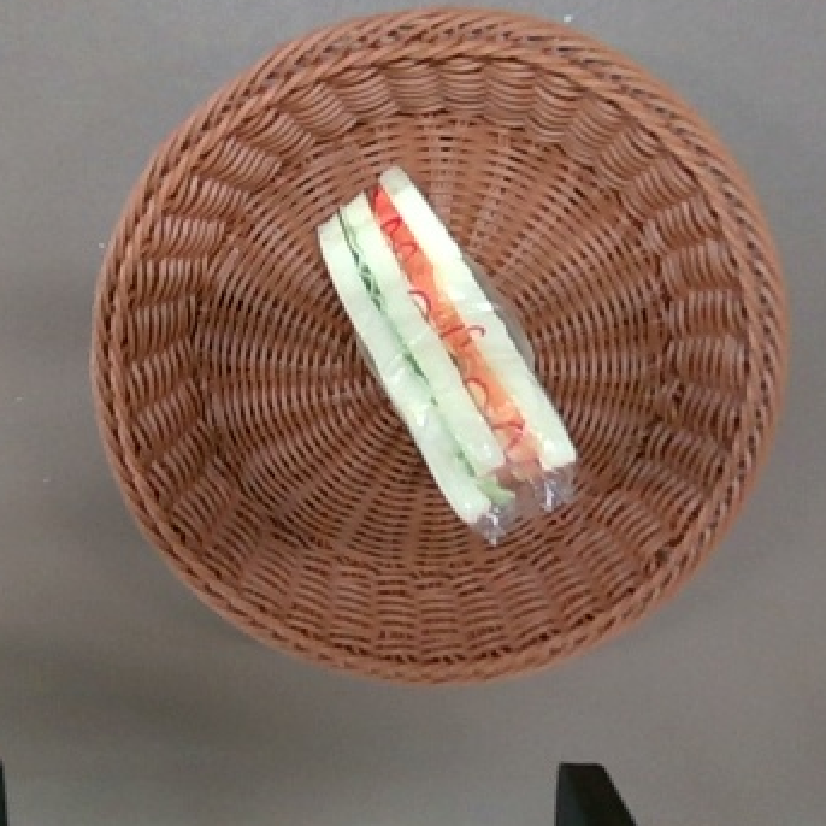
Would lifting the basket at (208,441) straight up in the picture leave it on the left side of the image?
yes
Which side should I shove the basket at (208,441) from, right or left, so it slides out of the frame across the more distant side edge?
left
